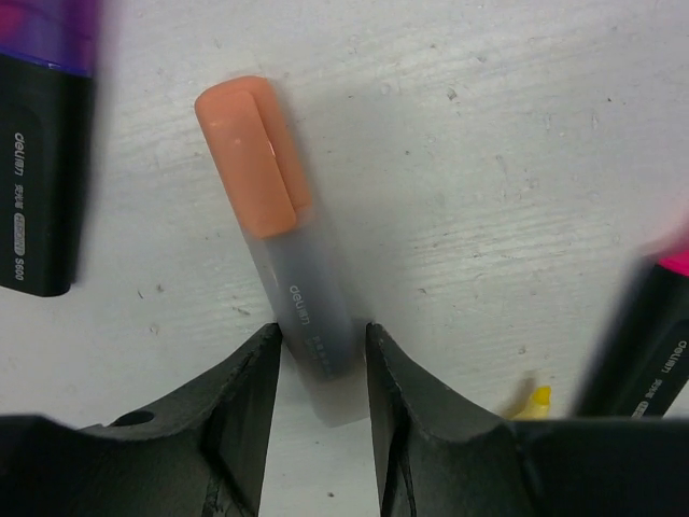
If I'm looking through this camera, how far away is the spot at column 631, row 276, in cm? 14.2
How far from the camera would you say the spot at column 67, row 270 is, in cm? 14.1
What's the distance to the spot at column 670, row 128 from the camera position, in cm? 12.8
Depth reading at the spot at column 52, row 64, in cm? 11.5
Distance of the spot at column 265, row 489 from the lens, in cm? 17.5
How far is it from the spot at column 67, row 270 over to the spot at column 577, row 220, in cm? 17.2
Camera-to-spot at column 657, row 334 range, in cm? 13.4
